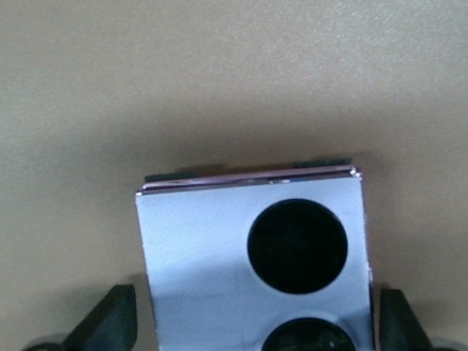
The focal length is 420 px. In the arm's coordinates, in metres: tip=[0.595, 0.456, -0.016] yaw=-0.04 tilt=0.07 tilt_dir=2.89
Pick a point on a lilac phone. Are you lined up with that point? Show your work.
Lilac phone: at (260, 289)
Going straight down, the gripper lands at: (261, 295)
Error right in the image ≈ 0.003 m
Error up in the image ≈ 0.015 m
Image right, in the arm's axes = (cos(yaw), sin(yaw)) = (cos(-0.04), sin(-0.04)) = (0.999, -0.040)
Image up, in the arm's axes = (-sin(yaw), cos(yaw)) = (0.040, 0.999)
Move = error right × image right + error up × image up = 0.003 × (0.999, -0.040) + 0.015 × (0.040, 0.999) = (0.004, 0.015) m
Goal = tip + move = (0.595, 0.456) + (0.004, 0.015) = (0.599, 0.471) m
Distance to move = √(0.004² + 0.015²) = 0.016 m
Lined up (within 0.02 m)? 0.016 < 0.02, so yes
